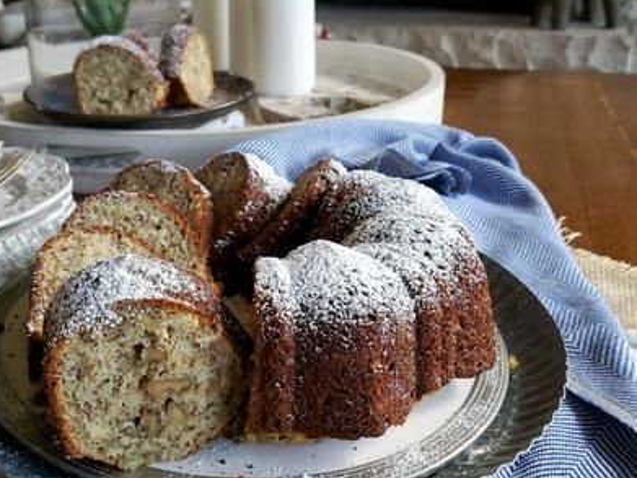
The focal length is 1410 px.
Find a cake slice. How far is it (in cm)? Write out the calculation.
Location: (139, 364)
Opposite edges: (109, 261), (166, 459)
Span in the image = sqrt((166 - 109)**2 + (459 - 261)**2) = 206 px
Physical span ~ 10.9 cm
Distance from the camera = focal length * physical span / span in the image = 1410 * 10.9 / 206 = 74.6 cm
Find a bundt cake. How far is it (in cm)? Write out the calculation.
Location: (302, 314)
Opposite edges: (48, 349), (484, 271)
Span in the image = sqrt((484 - 48)**2 + (349 - 271)**2) = 443 px
Physical span ~ 24.0 cm
Distance from the camera = focal length * physical span / span in the image = 1410 * 24.0 / 443 = 76.4 cm
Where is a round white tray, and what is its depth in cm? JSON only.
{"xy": [7, 119], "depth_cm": 129.2}
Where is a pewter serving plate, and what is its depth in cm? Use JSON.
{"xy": [214, 473], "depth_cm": 74.2}
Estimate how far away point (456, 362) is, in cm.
80.1
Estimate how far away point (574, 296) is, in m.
0.925
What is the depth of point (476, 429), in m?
0.772
